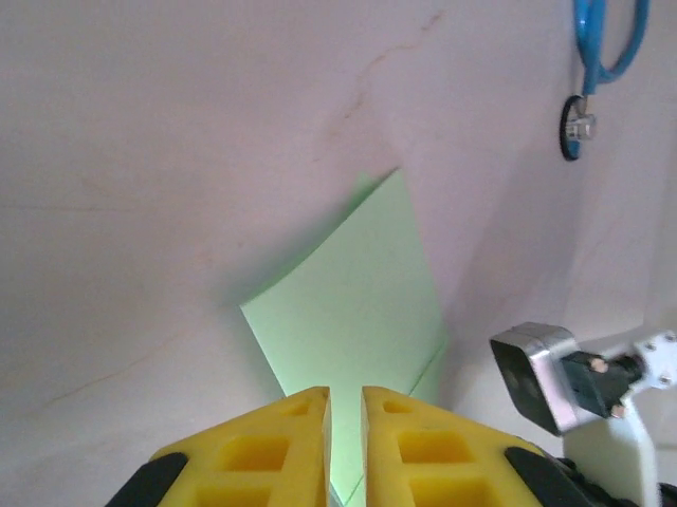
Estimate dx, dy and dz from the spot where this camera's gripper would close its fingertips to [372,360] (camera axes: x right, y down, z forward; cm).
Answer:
(1.3, 1.3, 9.0)

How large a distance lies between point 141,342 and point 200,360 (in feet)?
0.06

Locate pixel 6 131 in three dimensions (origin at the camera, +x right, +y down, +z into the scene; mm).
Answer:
(-73, -27, 90)

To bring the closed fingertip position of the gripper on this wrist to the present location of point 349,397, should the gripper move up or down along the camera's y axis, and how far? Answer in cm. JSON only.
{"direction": "down", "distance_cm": 2.7}

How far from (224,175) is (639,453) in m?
0.19

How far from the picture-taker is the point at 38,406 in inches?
3.97

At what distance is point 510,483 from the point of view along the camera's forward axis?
0.183 ft

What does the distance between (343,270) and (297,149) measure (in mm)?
50

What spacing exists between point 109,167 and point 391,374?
0.476ft

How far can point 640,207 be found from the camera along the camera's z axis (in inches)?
18.33

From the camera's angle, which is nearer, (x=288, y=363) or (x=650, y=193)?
(x=288, y=363)

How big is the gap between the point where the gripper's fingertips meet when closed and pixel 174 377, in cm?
5.9

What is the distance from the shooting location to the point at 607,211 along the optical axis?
1.261 ft

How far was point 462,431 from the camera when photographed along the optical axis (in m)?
0.07

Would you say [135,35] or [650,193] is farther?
[650,193]

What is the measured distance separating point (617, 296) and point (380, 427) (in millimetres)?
473

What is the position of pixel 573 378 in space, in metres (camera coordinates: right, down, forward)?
(0.095, 0.051, 0.166)

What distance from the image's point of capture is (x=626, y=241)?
1.451 feet

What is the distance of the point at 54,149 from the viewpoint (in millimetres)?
96

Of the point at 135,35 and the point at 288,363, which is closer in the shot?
the point at 135,35

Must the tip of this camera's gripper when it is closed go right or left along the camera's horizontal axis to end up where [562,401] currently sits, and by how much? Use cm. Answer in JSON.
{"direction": "right", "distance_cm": 9.0}

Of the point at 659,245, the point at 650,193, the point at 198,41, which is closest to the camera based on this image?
the point at 198,41

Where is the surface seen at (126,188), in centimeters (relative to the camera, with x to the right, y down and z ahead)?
(-5.5, -1.7, 10.8)

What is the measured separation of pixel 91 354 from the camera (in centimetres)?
10.7

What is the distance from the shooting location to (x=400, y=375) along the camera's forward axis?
19.9 centimetres

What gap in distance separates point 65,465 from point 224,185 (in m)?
0.09

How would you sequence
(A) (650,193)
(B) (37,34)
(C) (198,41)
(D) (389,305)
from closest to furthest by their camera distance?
(B) (37,34) < (C) (198,41) < (D) (389,305) < (A) (650,193)
